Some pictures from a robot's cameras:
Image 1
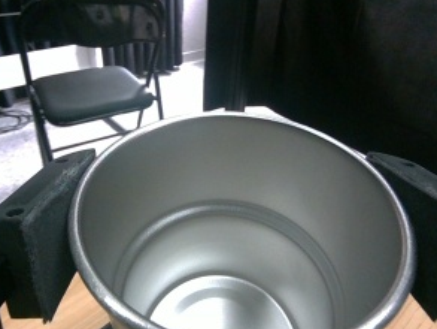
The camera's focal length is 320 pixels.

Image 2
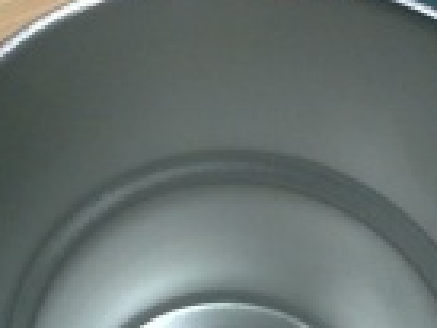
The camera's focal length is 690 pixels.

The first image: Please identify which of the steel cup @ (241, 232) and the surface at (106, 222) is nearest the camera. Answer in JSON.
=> {"estimate": "surface at (106, 222)"}
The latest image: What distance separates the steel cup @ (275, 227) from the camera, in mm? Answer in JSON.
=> {"estimate_mm": 121}
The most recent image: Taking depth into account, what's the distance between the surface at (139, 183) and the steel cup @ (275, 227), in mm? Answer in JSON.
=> {"estimate_mm": 25}
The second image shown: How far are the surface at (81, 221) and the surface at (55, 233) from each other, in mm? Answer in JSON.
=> {"estimate_mm": 5}
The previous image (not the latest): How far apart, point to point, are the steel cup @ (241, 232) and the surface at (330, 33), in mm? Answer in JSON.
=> {"estimate_mm": 1400}
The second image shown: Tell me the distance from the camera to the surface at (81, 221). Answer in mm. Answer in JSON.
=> {"estimate_mm": 107}
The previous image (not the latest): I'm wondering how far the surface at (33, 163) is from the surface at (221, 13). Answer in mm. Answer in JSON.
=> {"estimate_mm": 1076}
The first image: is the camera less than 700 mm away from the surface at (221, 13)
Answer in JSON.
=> {"estimate": false}
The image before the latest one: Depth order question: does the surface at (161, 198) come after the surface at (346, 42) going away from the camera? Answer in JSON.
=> {"estimate": false}
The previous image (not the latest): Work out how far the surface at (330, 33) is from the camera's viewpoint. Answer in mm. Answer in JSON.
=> {"estimate_mm": 1330}
